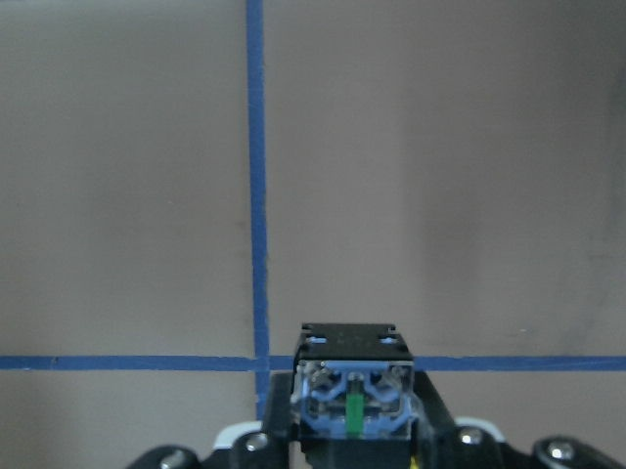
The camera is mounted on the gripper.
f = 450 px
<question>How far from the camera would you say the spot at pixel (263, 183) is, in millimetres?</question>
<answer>283 mm</answer>
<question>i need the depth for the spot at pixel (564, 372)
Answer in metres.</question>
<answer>0.287 m</answer>
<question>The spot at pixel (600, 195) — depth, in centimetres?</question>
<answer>27.4 cm</answer>
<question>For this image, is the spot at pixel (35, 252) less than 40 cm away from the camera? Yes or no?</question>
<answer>yes</answer>
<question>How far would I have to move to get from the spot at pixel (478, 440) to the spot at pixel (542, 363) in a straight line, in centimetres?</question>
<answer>20.7 cm</answer>
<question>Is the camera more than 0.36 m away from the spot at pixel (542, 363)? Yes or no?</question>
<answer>no</answer>
